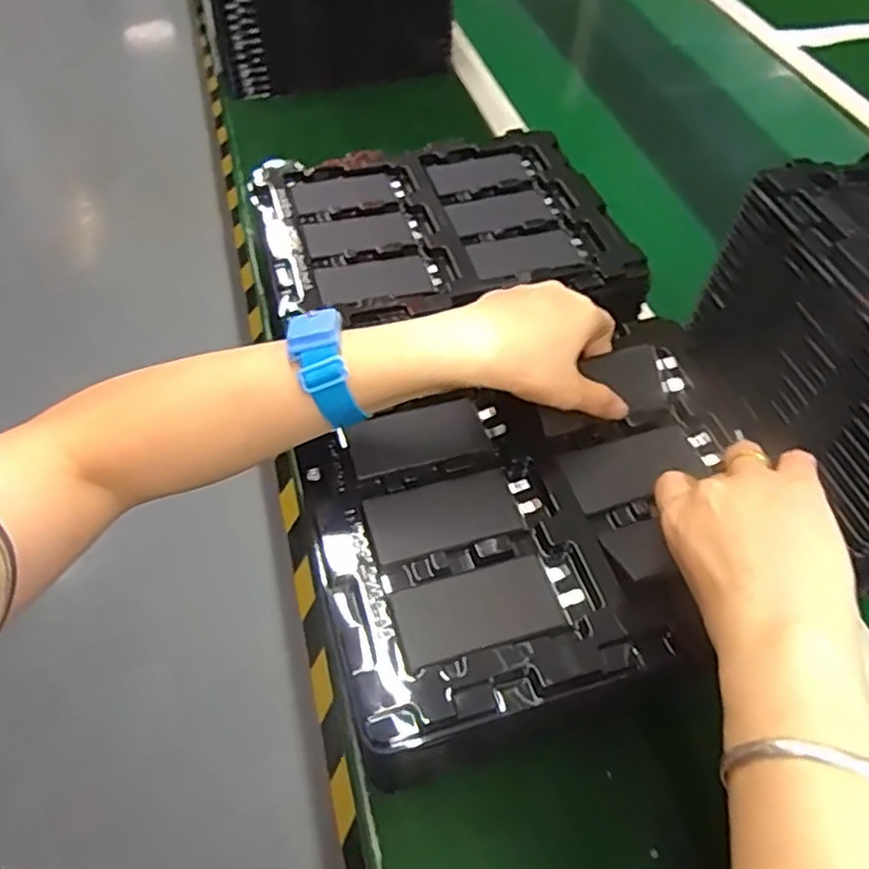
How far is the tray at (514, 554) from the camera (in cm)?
39.6
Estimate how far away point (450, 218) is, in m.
0.564
